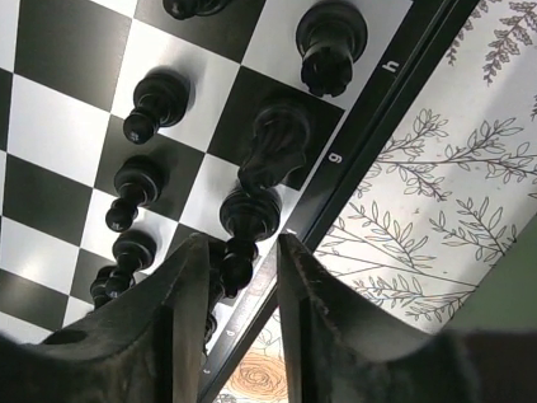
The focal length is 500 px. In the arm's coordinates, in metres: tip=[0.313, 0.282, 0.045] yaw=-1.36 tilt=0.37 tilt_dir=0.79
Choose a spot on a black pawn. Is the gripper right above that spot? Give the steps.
Black pawn: at (161, 93)
Going straight down, the gripper lands at: (239, 246)
Offset right in the image: about -0.024 m
Offset up in the image: about 0.043 m
Image right, in the arm's axes = (cos(yaw), sin(yaw)) = (cos(-1.36), sin(-1.36)) = (0.209, -0.978)
Image up, in the arm's axes = (-sin(yaw), cos(yaw)) = (0.978, 0.209)
Move = offset right * image right + offset up * image up = -0.024 * (0.209, -0.978) + 0.043 * (0.978, 0.209) = (0.037, 0.032) m
New position = tip + move = (0.313, 0.282) + (0.037, 0.032) = (0.350, 0.314) m
Length of the move = sqrt(0.037^2 + 0.032^2) = 0.049 m
Lined up (within 0.02 m)? 0.049 >= 0.02, so no
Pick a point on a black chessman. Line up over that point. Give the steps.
Black chessman: at (331, 33)
Going straight down, the gripper lands at: (239, 246)
Offset right in the image: about 0.022 m
Offset up in the image: about 0.063 m
Image right, in the arm's axes = (cos(yaw), sin(yaw)) = (cos(-1.36), sin(-1.36)) = (0.209, -0.978)
Image up, in the arm's axes = (-sin(yaw), cos(yaw)) = (0.978, 0.209)
Move = offset right * image right + offset up * image up = 0.022 * (0.209, -0.978) + 0.063 * (0.978, 0.209) = (0.066, -0.008) m
New position = tip + move = (0.313, 0.282) + (0.066, -0.008) = (0.379, 0.274) m
Length of the move = sqrt(0.066^2 + (-0.008)^2) = 0.066 m
Lined up already (within 0.02 m)? 0.066 >= 0.02, so no
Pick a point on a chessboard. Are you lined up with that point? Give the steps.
Chessboard: at (4, 20)
Going straight down, the gripper lands at: (239, 246)
Offset right in the image: about -0.071 m
Offset up in the image: about 0.060 m
Image right, in the arm's axes = (cos(yaw), sin(yaw)) = (cos(-1.36), sin(-1.36)) = (0.209, -0.978)
Image up, in the arm's axes = (-sin(yaw), cos(yaw)) = (0.978, 0.209)
Move = offset right * image right + offset up * image up = -0.071 * (0.209, -0.978) + 0.060 * (0.978, 0.209) = (0.044, 0.082) m
New position = tip + move = (0.313, 0.282) + (0.044, 0.082) = (0.357, 0.364) m
Length of the move = sqrt(0.044^2 + 0.082^2) = 0.093 m
Lined up (within 0.02 m)? 0.093 >= 0.02, so no
